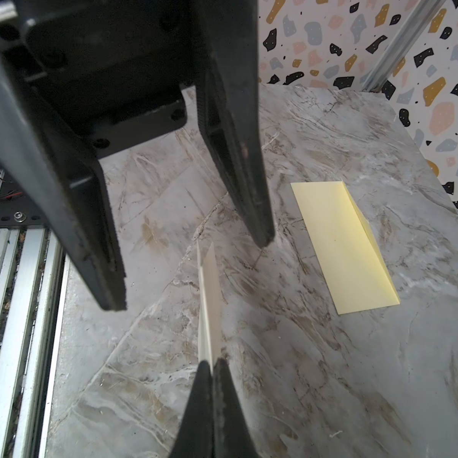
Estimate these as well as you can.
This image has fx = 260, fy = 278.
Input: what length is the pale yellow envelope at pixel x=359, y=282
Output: 22 cm
